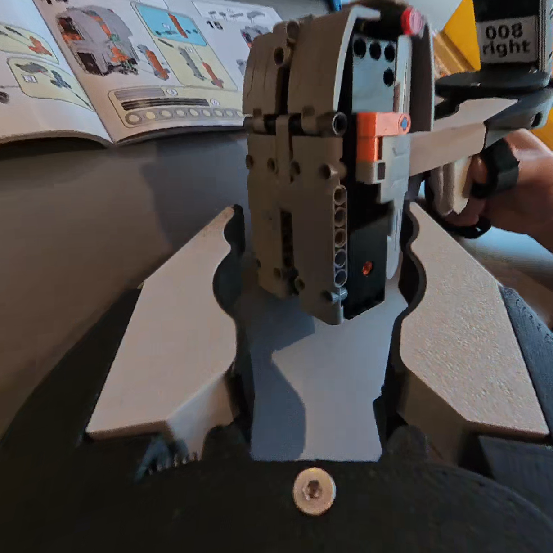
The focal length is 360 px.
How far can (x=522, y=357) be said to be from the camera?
69 mm

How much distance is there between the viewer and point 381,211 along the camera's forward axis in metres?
0.131

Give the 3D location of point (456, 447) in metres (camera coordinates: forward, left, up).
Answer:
(0.064, -0.033, -0.030)

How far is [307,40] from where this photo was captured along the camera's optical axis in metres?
0.108

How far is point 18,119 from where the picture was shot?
0.154m

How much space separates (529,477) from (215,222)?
0.330ft

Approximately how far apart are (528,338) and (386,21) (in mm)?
105

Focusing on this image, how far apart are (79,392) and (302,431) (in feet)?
0.363

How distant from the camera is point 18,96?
0.517 ft

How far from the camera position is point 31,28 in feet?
0.583

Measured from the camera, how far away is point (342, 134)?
109mm

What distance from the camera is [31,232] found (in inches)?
6.10

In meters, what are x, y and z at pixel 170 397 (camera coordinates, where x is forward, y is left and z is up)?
(0.072, 0.018, -0.021)

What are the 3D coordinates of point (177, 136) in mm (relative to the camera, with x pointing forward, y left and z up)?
(202, 52, 79)

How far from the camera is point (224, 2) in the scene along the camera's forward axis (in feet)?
0.883
